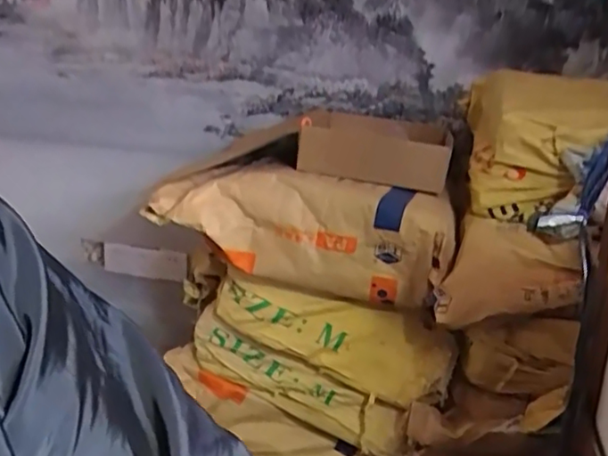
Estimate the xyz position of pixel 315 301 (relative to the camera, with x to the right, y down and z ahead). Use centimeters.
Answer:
(2.0, 13.5, 111.6)

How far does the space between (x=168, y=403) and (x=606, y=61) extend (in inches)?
56.32

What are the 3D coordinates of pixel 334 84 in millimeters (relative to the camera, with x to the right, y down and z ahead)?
(76, -355, 1499)

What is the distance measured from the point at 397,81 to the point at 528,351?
29.70 inches

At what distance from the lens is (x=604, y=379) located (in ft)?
1.753

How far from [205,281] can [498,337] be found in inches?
25.83

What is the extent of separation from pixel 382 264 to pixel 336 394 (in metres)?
0.280

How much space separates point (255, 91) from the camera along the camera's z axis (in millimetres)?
1586

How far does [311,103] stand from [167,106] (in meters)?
0.420

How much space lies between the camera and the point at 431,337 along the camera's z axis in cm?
107.4

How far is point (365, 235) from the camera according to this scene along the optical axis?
1.023 meters

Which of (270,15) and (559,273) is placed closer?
(559,273)

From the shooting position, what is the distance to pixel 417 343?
1.083 metres

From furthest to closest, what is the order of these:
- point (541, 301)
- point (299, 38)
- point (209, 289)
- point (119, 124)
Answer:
point (119, 124) → point (299, 38) → point (209, 289) → point (541, 301)

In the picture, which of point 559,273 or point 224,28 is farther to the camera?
point 224,28

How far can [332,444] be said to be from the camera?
122.6 cm

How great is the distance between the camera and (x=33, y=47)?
179.9 centimetres

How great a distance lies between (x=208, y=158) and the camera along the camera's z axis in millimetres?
1634

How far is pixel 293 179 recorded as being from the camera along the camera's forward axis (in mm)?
1072

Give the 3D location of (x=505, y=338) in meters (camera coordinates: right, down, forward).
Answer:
(0.331, 0.182, 0.998)

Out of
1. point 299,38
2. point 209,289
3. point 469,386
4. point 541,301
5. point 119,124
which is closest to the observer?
point 541,301

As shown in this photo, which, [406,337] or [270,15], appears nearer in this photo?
[406,337]

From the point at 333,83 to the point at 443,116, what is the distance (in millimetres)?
279
